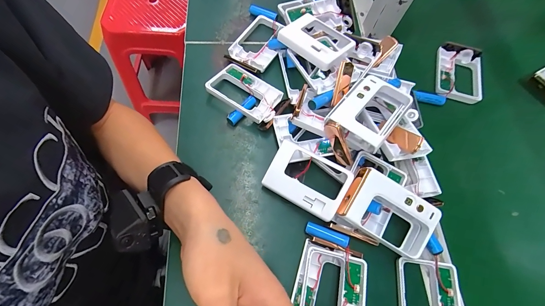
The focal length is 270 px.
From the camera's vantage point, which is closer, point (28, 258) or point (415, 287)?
point (28, 258)

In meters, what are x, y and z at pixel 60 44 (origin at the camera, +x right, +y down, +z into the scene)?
(-0.201, -0.102, 0.244)

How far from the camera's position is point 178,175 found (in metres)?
0.250

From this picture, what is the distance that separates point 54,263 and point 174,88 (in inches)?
47.79

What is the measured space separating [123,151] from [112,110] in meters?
0.061

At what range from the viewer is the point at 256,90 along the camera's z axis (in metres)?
0.385

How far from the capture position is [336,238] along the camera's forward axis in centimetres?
31.2

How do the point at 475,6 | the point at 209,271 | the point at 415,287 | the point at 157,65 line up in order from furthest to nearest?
the point at 157,65 → the point at 475,6 → the point at 415,287 → the point at 209,271

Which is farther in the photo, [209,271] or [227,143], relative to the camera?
[227,143]

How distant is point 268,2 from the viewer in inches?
19.27

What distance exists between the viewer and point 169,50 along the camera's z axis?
81.3cm

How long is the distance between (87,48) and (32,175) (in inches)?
6.84

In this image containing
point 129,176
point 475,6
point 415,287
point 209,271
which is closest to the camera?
point 209,271

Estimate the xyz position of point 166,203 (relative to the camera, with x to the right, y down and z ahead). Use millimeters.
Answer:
(-98, 46, 240)

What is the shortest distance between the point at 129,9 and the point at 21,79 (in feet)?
2.578

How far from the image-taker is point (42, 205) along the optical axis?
19.6cm

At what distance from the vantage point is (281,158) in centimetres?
33.3

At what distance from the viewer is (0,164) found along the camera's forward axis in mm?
166

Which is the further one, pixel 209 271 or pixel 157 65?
pixel 157 65

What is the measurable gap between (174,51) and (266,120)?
1.957 ft

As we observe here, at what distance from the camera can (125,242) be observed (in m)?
0.219

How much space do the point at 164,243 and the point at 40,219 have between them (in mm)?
294

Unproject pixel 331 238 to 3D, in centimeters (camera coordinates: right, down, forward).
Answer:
(6.7, 9.9, 31.3)
